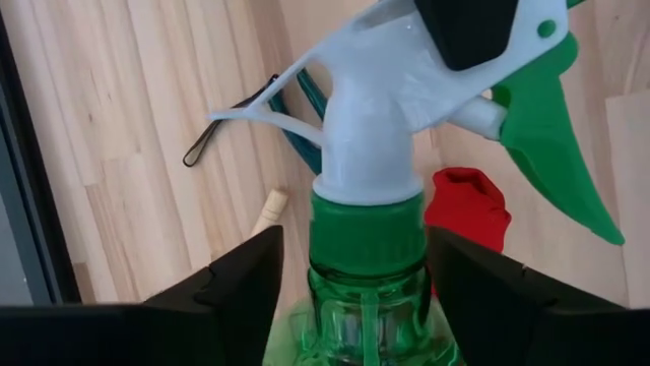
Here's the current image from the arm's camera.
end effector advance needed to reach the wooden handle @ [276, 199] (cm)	17.8
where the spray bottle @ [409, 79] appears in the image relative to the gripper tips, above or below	above
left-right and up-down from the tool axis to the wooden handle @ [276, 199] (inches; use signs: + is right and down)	-2.2, 2.3
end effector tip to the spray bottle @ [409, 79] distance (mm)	58
